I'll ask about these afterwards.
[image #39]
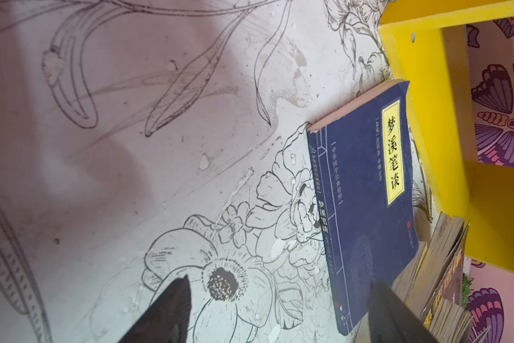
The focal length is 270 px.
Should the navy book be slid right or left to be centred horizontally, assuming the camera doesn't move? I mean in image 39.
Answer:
left
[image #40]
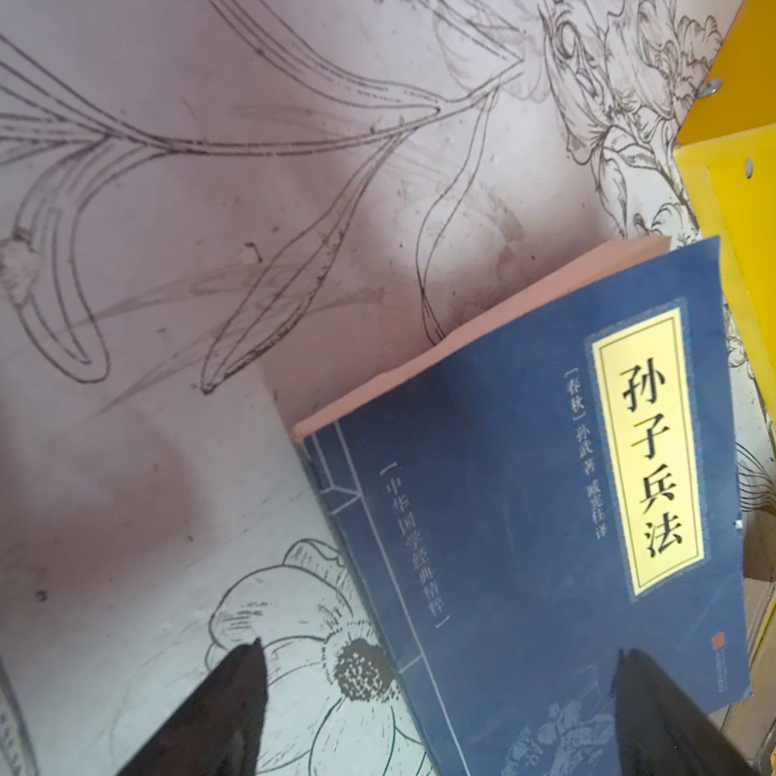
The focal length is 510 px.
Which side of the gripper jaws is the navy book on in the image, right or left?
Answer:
right
